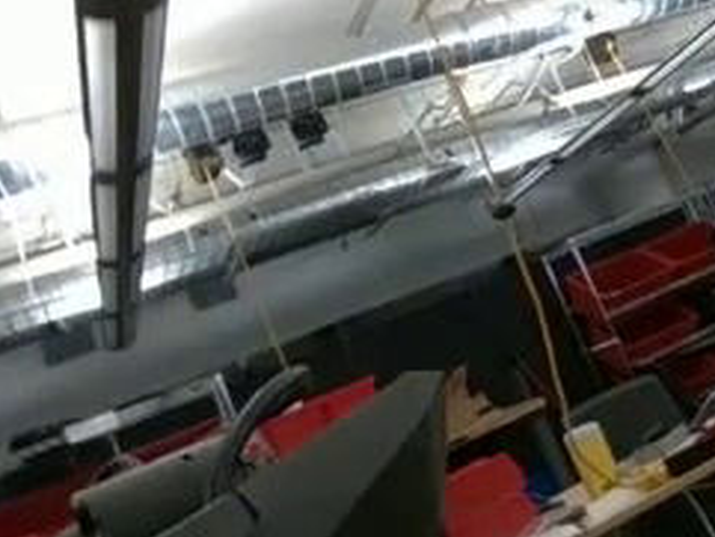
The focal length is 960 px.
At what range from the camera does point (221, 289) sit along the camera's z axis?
503.7 cm

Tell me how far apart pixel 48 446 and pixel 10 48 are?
1.584m

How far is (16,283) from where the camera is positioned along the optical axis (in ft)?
14.934

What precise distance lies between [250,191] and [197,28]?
1.175 m

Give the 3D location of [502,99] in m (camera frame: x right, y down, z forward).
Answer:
(0.780, -0.897, 5.004)

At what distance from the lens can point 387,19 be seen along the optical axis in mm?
4200

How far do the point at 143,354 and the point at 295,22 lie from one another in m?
1.887

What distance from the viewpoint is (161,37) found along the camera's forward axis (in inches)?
91.03

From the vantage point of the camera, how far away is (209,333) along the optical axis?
4.973 m

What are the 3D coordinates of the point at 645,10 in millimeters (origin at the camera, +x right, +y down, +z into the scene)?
(1377, -1240, 4388)

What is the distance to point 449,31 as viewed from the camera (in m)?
4.174

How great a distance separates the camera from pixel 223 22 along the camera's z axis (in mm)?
3770

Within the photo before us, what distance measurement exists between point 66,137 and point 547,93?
2.423m

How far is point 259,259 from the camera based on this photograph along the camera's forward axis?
4.988 meters

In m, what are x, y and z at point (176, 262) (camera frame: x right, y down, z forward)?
(-0.820, -0.031, 4.765)

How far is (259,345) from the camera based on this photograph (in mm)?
4939
